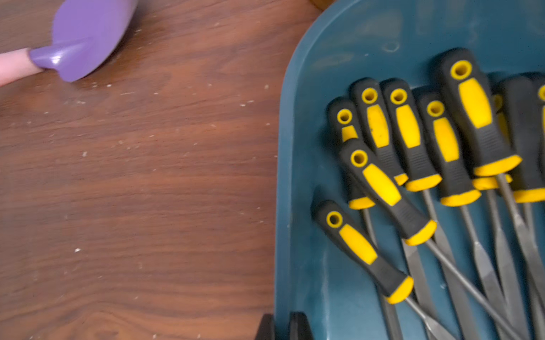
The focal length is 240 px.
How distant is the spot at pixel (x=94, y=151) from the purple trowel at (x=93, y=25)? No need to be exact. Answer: 10 cm
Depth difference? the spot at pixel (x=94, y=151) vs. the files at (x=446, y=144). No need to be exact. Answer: 7 cm
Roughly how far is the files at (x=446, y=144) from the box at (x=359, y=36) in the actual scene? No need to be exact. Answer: 7 cm
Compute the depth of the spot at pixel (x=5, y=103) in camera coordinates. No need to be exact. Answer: 22 cm
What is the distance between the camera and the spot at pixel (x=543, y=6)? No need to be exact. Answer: 10 cm
